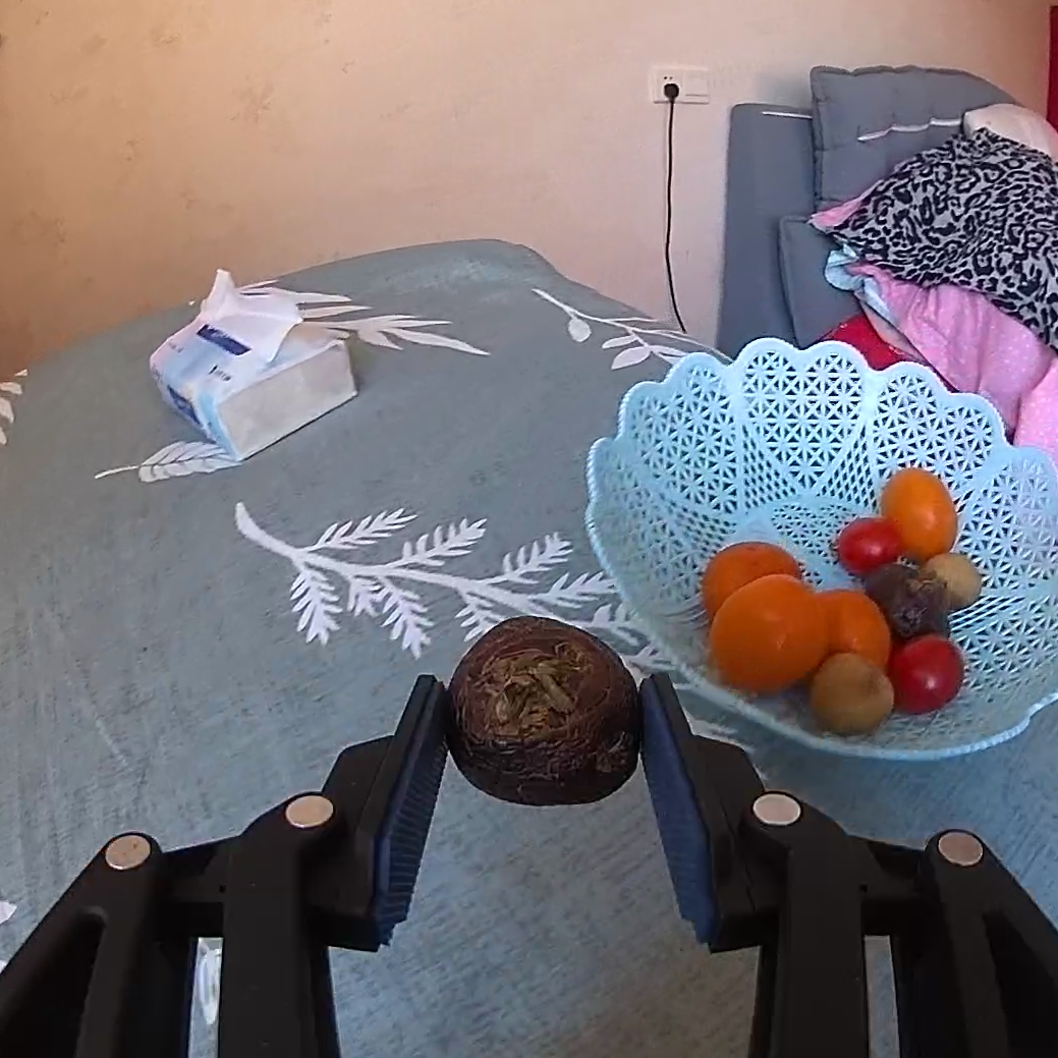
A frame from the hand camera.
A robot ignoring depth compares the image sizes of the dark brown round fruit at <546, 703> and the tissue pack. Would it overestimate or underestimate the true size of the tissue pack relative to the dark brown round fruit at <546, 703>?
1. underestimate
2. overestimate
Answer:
1
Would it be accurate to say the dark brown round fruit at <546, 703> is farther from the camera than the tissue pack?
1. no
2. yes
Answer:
1
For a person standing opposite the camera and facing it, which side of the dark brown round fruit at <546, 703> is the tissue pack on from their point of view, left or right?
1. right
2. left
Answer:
1
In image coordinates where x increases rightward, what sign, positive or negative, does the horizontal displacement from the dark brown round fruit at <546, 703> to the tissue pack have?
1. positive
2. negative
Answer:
2
